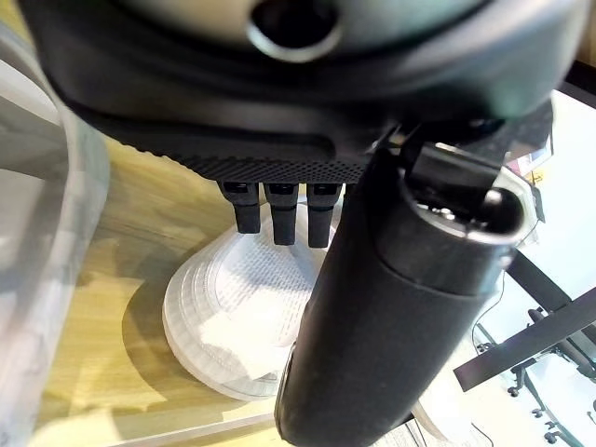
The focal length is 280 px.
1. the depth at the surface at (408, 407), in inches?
Around 3 in
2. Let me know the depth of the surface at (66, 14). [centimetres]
Around 4 cm
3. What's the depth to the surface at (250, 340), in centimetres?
Around 19 cm
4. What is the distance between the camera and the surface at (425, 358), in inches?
Around 2 in
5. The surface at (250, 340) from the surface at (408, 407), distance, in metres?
Around 0.14 m
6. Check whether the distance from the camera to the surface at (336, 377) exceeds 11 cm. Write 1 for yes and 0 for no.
0
